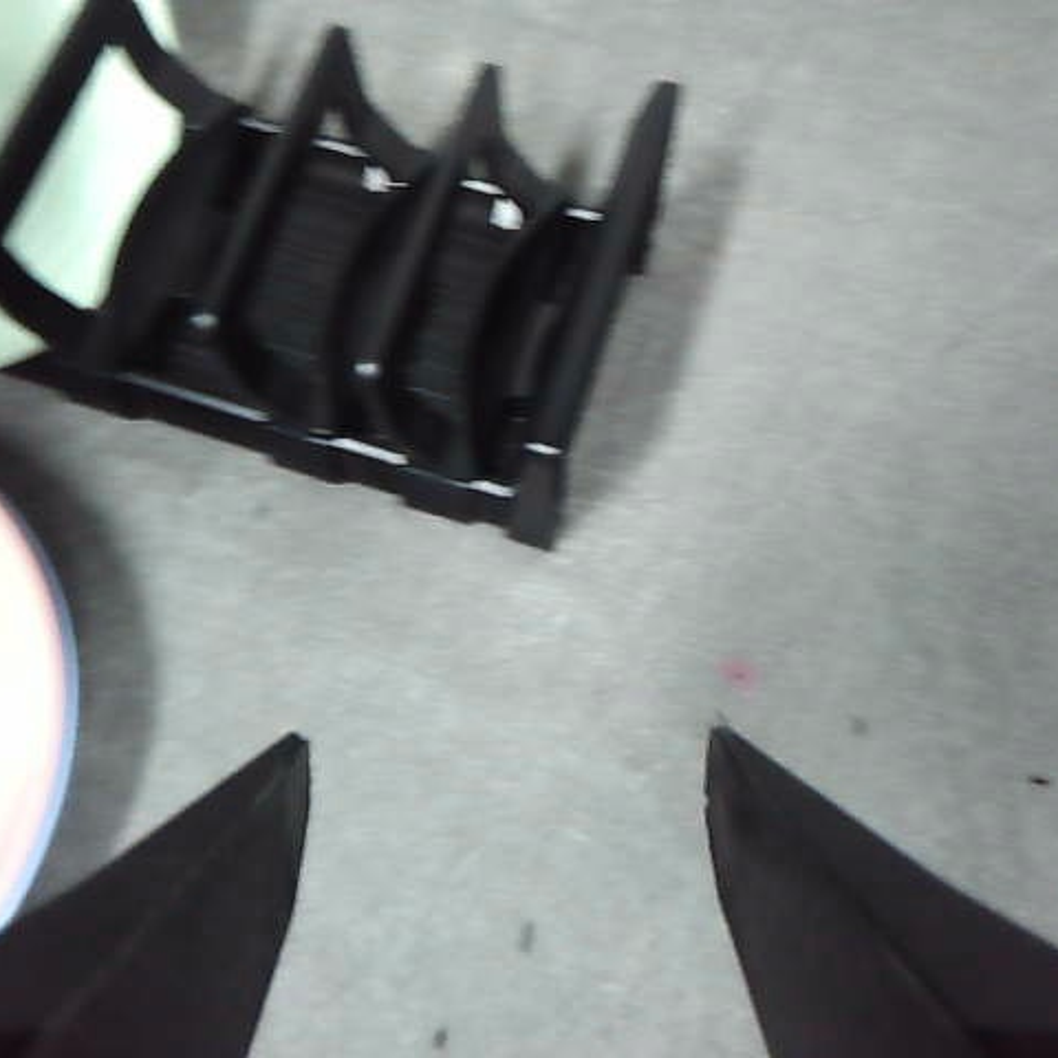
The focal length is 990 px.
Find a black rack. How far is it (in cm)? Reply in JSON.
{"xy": [448, 329], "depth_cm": 33.2}
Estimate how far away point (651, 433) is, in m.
0.330
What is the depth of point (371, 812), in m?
0.294
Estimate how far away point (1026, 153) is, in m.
0.360
